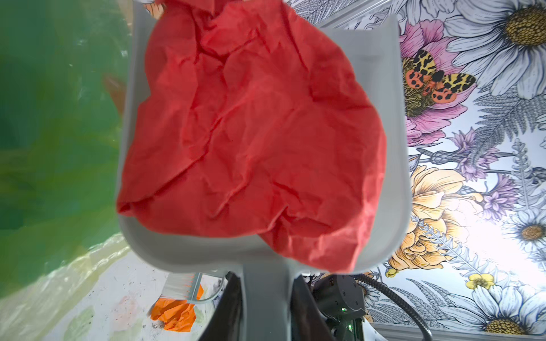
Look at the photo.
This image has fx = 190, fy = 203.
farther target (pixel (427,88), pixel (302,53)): pixel (427,88)
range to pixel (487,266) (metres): 0.58
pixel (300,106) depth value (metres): 0.08
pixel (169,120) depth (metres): 0.07
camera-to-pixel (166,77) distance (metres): 0.07
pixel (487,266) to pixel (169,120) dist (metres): 0.92
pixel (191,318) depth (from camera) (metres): 0.41
